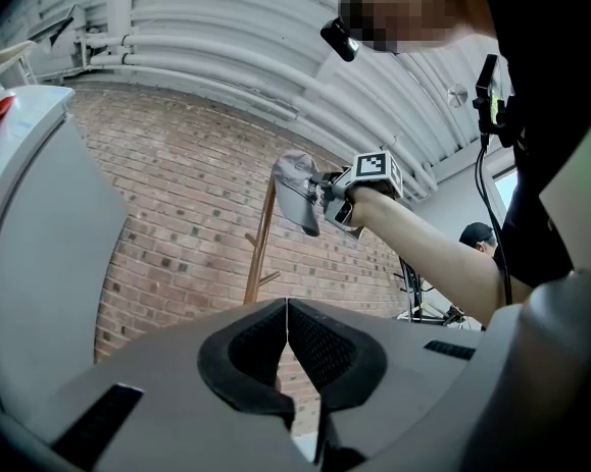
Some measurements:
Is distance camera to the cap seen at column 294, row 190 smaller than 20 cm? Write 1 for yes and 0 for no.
0
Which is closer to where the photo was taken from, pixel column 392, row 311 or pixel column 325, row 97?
Pixel column 325, row 97
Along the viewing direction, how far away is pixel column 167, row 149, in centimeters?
Roughly 63.5 cm
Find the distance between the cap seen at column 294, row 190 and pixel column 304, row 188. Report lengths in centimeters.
Roughly 2.6 cm
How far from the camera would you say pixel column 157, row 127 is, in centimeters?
Roughly 61.6 cm
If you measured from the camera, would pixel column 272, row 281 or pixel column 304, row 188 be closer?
Pixel column 304, row 188
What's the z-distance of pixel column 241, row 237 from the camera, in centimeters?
Roughly 74.0 cm
